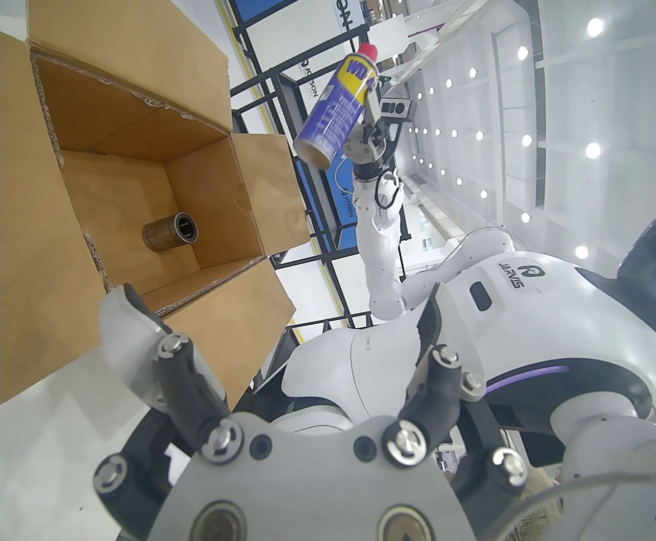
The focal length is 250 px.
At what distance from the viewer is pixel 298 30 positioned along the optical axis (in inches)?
91.24

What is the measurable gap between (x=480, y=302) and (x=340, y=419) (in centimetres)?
34.0

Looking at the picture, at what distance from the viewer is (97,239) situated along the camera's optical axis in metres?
0.317

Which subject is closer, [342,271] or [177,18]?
[177,18]

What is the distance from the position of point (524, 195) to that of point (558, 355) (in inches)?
216.24

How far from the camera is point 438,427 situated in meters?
0.063

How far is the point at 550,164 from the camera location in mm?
3781

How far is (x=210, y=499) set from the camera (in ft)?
0.161

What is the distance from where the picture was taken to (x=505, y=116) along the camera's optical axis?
4013mm

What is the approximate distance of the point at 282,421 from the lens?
552 mm

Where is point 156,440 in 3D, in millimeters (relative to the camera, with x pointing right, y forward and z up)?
(-49, 73, -52)

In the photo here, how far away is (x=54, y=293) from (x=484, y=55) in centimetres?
617.2

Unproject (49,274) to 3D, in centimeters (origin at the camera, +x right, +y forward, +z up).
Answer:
(-16.3, 14.1, 0.0)

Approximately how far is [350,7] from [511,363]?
10.923 feet

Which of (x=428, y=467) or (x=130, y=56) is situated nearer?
(x=428, y=467)

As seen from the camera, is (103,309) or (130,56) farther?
(130,56)

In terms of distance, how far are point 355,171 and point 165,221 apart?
359mm

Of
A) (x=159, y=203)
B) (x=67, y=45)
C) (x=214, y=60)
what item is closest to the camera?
(x=67, y=45)

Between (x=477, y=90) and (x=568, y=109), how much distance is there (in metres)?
1.590

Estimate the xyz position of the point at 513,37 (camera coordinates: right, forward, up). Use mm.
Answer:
(3180, 3454, 3775)

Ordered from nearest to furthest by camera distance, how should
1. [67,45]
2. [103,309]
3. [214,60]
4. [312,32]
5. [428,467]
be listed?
[428,467]
[103,309]
[67,45]
[214,60]
[312,32]

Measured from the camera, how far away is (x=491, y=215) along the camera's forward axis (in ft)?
16.295

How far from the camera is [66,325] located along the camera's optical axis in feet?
0.472
